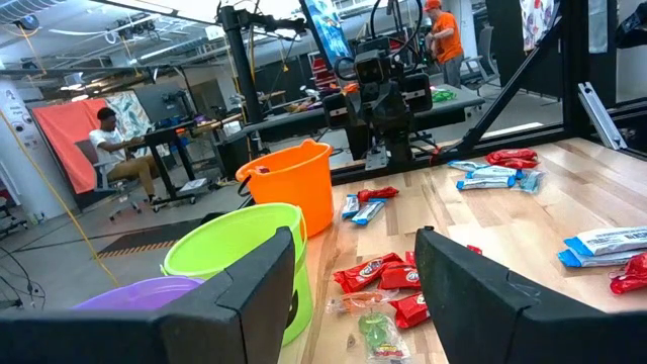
To reach the red wrapper @ <411, 313>, the hand has to go right.
The side offset from the fingertips to the orange bucket @ <295, 183> works out to 58 mm left.
Getting the TCP in line with the red-wrapped candy @ <398, 274> takes 71 mm right and 166 mm down.
The left/right gap between the gripper fingers and the purple bucket @ <149, 293> measures 147 mm left.
